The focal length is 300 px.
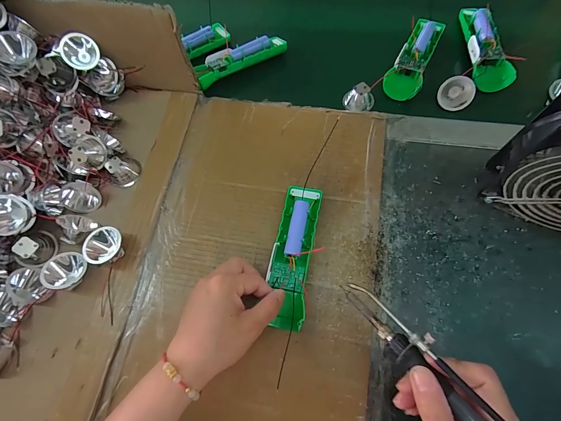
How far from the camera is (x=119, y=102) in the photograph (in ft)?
1.402

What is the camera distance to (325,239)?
351 mm

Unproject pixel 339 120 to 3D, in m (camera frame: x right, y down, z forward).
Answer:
(0.078, -0.119, 0.395)

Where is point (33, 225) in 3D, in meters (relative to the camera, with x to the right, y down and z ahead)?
(-0.291, 0.018, 0.351)

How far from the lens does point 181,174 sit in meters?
0.392

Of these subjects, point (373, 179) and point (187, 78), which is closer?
point (373, 179)

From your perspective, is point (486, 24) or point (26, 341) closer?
point (26, 341)

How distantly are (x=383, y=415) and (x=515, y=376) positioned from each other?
13.6cm

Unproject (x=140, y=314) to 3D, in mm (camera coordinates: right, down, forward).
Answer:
(-156, 116, 331)

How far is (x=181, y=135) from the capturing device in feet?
1.344

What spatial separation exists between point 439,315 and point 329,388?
0.140 m

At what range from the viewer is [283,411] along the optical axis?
29.4cm

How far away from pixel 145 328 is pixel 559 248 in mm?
459

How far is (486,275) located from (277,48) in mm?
402

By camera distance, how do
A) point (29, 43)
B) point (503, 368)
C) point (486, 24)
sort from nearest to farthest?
1. point (503, 368)
2. point (29, 43)
3. point (486, 24)

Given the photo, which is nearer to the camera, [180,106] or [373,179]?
[373,179]

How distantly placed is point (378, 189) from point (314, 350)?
7.86 inches

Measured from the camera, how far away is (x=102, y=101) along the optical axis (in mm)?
415

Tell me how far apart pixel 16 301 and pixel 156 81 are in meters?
0.320

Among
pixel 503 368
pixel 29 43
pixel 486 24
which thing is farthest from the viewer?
pixel 486 24

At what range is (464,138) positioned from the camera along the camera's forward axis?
373 mm

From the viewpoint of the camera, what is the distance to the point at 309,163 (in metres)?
0.385

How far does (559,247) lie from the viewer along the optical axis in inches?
12.71
